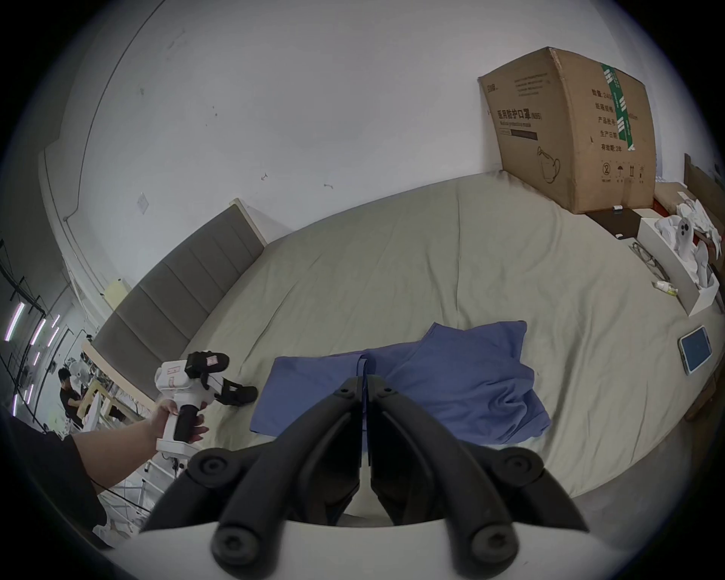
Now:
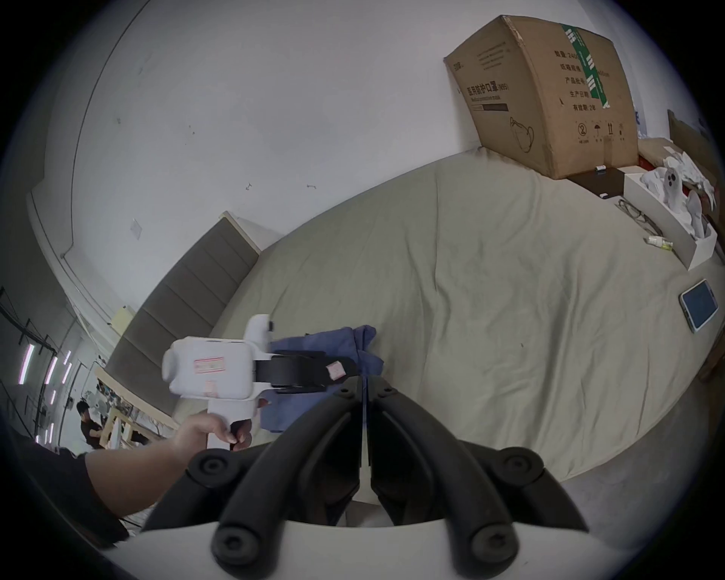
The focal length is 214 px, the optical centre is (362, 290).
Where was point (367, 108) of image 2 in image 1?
[396, 116]
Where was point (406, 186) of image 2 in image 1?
[425, 199]
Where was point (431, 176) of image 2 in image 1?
[452, 193]
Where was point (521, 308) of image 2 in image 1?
[538, 337]
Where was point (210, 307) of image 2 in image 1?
[209, 293]
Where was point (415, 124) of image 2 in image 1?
[442, 138]
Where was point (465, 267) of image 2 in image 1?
[486, 290]
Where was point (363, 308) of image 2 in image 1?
[379, 319]
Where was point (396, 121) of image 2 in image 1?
[423, 132]
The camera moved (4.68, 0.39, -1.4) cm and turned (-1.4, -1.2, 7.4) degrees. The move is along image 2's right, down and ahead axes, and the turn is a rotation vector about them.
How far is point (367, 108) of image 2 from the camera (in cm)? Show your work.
Match in image 1: (396, 116)
Lens distortion: too large to triangulate
Depth ≈ 77.9 cm
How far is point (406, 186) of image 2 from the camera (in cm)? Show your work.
Match in image 1: (425, 199)
Lens distortion: too large to triangulate
Depth ≈ 81.8 cm
